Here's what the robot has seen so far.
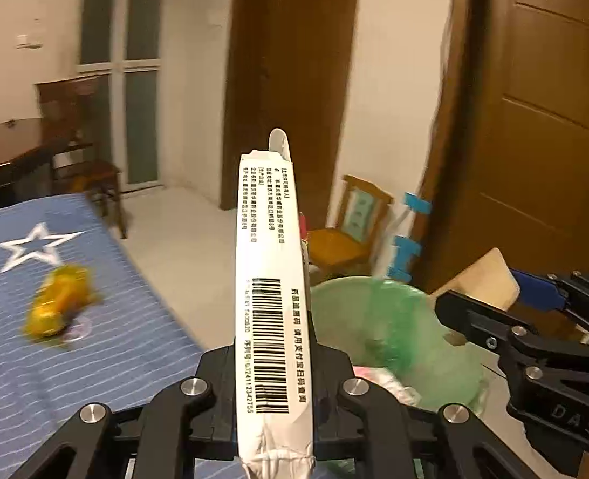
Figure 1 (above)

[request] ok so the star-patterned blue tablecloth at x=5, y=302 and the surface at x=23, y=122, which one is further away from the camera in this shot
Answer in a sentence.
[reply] The surface at x=23, y=122 is deeper.
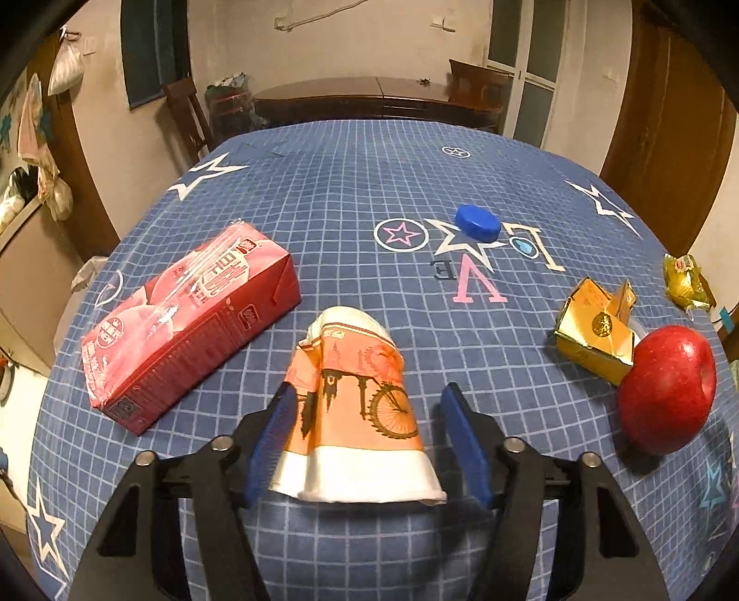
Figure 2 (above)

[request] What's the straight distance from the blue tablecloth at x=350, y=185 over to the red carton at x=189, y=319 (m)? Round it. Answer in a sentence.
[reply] They're about 0.2 m apart.
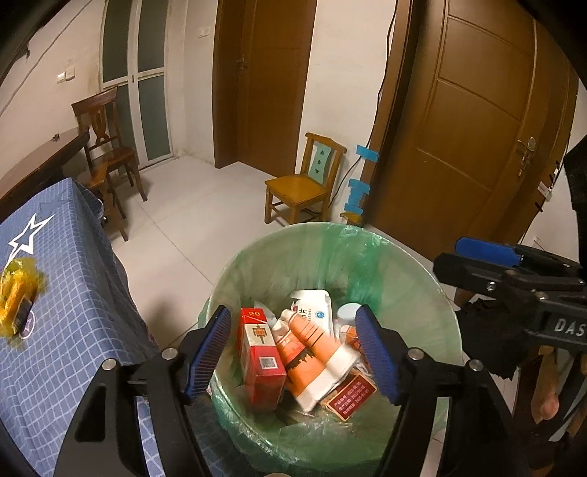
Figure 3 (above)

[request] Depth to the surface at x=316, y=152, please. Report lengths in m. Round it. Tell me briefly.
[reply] Depth: 1.1 m.
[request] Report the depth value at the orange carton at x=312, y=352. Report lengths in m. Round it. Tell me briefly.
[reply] Close to 0.2 m.
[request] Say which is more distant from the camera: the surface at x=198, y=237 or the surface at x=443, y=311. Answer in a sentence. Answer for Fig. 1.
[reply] The farther one is the surface at x=198, y=237.
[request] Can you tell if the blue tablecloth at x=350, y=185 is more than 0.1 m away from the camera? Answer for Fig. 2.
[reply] yes
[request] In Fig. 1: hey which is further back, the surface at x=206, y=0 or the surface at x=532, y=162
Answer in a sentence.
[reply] I'd go with the surface at x=206, y=0.
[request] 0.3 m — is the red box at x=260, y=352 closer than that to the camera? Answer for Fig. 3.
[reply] yes
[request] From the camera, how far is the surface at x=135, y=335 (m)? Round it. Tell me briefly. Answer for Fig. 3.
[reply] Somewhere near 0.2 m.
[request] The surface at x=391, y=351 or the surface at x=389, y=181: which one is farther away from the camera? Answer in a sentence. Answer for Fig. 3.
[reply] The surface at x=389, y=181 sits farther back.
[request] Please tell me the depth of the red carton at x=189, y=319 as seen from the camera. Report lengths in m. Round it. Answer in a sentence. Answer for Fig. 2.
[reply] The red carton at x=189, y=319 sits about 0.1 m away.
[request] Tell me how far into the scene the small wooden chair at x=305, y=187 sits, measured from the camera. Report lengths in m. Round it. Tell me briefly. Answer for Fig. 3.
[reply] 1.1 m, roughly.
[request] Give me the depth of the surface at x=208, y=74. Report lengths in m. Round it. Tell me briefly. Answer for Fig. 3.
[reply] Around 1.3 m.
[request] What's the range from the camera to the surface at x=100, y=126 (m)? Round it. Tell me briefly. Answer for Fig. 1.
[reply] Looks like 1.9 m.
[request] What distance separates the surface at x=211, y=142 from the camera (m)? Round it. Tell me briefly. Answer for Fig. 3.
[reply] Approximately 1.7 m.
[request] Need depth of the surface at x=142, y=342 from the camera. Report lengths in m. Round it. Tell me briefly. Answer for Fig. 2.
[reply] About 0.1 m.
